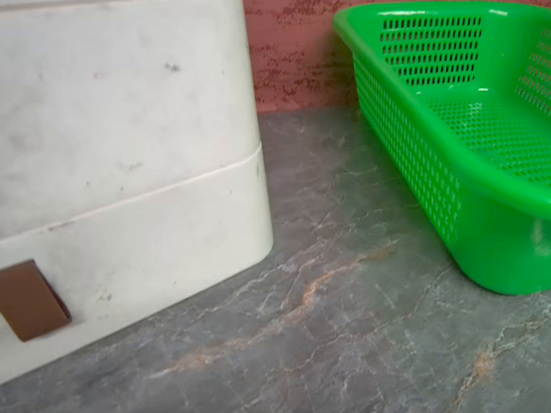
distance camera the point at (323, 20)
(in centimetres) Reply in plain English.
The z-distance from the camera to the point at (323, 20) is 43.3 cm.
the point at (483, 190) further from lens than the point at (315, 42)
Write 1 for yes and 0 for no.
0
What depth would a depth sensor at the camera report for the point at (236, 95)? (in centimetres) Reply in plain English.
The distance between the lens and the point at (236, 95) is 19.2 cm.
